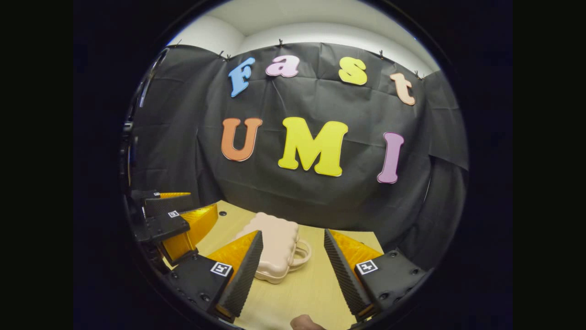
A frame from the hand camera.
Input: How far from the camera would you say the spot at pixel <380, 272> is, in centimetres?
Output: 6.1 cm
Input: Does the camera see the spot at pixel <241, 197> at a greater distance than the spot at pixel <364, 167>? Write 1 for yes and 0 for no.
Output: 1
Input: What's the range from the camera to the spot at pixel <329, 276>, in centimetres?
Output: 48.6 cm
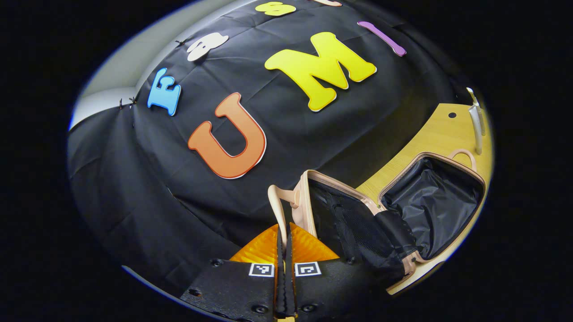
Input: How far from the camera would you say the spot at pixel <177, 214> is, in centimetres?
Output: 37.6 cm
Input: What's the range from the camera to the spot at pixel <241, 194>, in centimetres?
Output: 48.6 cm
